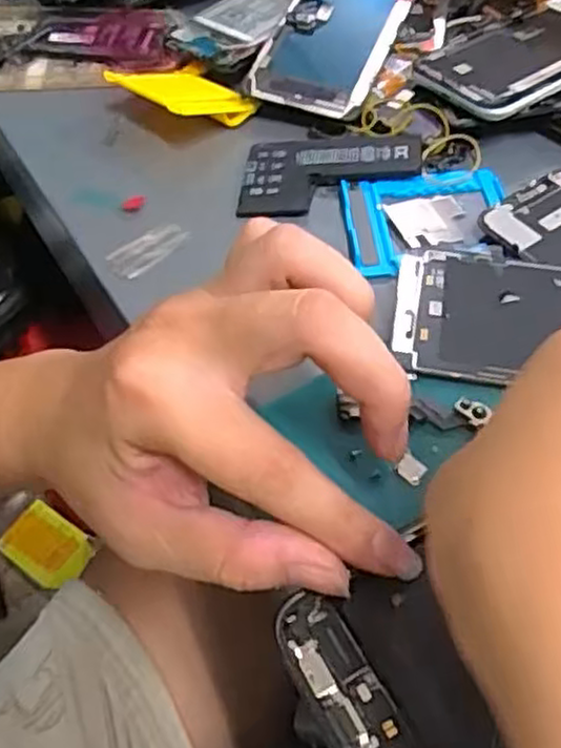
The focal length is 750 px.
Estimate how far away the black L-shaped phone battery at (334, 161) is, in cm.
40.7
